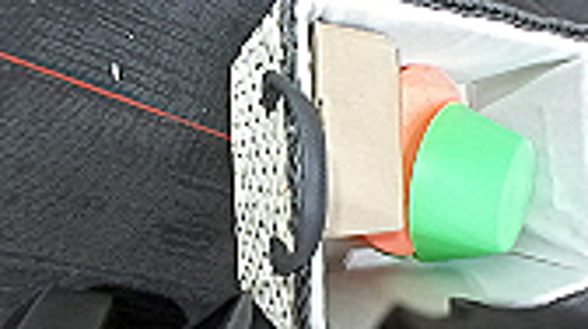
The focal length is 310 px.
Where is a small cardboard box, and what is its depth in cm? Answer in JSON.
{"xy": [355, 61], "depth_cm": 25.8}
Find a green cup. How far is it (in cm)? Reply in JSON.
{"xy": [474, 166], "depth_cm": 33.0}
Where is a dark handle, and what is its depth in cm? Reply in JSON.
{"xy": [288, 260], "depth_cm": 21.3}
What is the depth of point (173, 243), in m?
0.343
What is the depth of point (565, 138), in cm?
37.6
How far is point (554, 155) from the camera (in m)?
0.386
